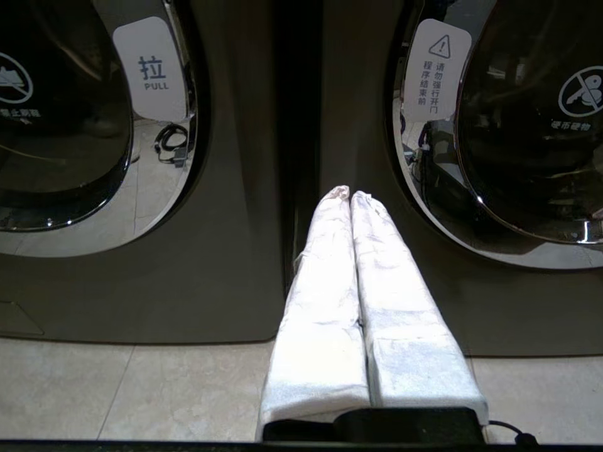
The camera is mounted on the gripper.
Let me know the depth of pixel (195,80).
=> Estimated at 408 mm.
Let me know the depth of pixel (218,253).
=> Estimated at 615 mm.
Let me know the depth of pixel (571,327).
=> Estimated at 700 mm.
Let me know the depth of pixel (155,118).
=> Estimated at 428 mm.
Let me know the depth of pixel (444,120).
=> Estimated at 418 mm.
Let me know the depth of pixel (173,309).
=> Estimated at 719 mm.
